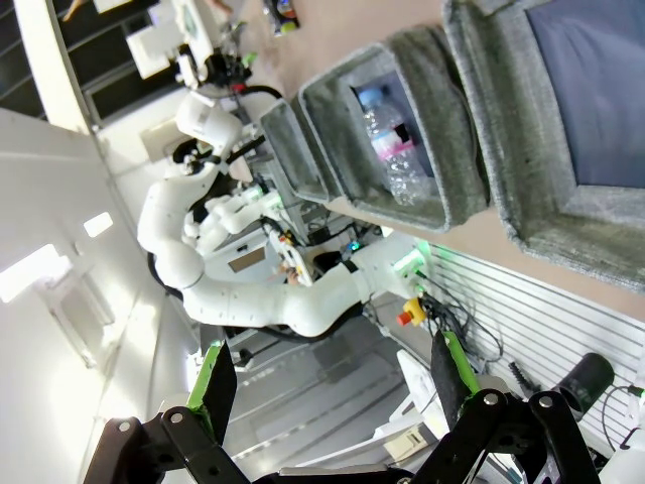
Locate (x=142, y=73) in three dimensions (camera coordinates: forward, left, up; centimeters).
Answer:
(417.8, 241.7, 242.7)

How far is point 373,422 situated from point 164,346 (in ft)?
8.46

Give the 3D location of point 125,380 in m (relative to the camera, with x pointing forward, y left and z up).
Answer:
(2.719, 1.674, -1.104)

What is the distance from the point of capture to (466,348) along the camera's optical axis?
3.129 feet

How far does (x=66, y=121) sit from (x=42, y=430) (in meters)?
4.87

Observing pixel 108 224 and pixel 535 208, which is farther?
pixel 108 224

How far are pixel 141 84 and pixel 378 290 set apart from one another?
5655 mm

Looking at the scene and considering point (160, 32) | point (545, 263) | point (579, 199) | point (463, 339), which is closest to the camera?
point (579, 199)

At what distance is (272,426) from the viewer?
380.9 centimetres

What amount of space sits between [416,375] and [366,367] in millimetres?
3220

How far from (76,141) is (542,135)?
5730 mm

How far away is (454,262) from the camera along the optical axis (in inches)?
32.56

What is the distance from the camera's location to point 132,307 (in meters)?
3.85

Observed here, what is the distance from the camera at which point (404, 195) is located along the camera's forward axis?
1.699ft

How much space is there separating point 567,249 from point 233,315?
29.93 inches

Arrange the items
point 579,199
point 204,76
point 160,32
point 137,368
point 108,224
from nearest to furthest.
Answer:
point 579,199 < point 204,76 < point 137,368 < point 160,32 < point 108,224

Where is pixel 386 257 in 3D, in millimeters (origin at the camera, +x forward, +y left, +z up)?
(945, -171, -15)

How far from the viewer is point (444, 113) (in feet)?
1.12

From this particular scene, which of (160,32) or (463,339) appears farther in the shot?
(160,32)

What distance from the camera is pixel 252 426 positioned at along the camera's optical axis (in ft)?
12.69

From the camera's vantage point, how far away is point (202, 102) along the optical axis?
837 mm

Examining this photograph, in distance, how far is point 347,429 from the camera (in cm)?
352.6
